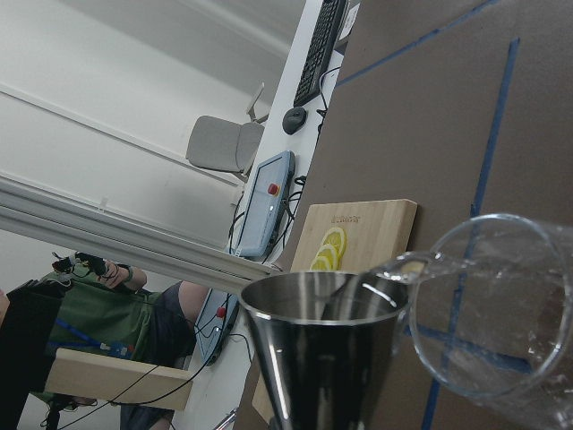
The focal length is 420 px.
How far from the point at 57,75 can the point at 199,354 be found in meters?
1.932

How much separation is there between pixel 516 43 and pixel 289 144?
32.63 inches

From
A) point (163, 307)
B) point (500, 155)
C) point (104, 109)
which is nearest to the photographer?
point (500, 155)

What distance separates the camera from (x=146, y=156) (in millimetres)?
2553

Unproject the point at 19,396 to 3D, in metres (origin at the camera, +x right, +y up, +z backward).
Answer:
(-0.707, -0.473, -1.093)

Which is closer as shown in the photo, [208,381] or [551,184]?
[551,184]

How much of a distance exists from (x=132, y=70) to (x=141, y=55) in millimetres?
117

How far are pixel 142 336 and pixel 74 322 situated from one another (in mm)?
246

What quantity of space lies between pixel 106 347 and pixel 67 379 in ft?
1.287

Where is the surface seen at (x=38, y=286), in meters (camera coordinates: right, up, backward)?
(-0.681, -0.188, -1.137)

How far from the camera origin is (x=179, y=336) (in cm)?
154.9

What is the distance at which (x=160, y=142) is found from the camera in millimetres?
2592

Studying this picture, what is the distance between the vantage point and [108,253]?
61.6 centimetres

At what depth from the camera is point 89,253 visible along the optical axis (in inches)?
23.83

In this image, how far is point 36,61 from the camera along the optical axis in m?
2.332

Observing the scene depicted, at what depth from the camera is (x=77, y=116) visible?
239.1cm

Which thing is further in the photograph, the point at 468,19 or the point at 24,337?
the point at 24,337

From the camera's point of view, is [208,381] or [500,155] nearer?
[500,155]

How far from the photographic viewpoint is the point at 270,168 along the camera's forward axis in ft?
3.971

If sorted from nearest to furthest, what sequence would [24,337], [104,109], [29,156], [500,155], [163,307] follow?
[500,155] < [24,337] < [163,307] < [29,156] < [104,109]

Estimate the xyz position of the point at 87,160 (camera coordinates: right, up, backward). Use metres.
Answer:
(-1.157, 0.328, -2.412)

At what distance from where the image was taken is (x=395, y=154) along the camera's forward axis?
0.558 metres

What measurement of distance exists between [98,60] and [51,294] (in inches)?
71.28
